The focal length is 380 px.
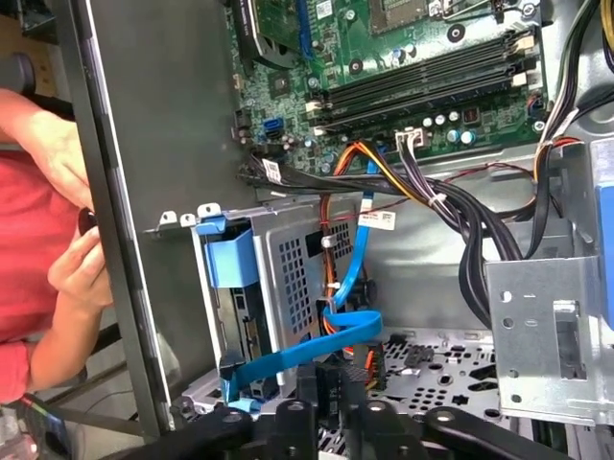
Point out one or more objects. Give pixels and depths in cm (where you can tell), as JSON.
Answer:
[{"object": "perforated cage wall", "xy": [292, 287], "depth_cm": 23.8}, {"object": "disk", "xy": [230, 257], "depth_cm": 20.9}, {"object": "blue flat cable", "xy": [339, 339]}]

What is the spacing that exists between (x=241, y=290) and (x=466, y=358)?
0.178 m

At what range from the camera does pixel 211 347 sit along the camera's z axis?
29.4 cm

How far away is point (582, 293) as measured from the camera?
0.415 feet

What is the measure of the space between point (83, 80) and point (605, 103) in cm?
31.5

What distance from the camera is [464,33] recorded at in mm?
258

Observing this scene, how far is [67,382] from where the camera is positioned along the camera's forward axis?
0.715m

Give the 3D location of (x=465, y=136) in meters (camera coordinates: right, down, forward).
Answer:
(0.111, -0.067, 0.261)

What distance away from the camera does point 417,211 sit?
313 mm

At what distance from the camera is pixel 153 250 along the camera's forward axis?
0.806ft

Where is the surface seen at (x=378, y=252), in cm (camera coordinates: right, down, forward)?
(6.5, 1.6, 33.4)

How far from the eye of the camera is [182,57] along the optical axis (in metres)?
0.295

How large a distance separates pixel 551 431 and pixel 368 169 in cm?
18.0

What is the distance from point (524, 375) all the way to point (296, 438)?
9.5cm

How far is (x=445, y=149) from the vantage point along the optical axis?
0.274m

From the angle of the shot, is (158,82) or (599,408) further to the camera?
(158,82)

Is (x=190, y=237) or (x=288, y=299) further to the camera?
(x=190, y=237)

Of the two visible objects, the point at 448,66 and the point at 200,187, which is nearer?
the point at 448,66
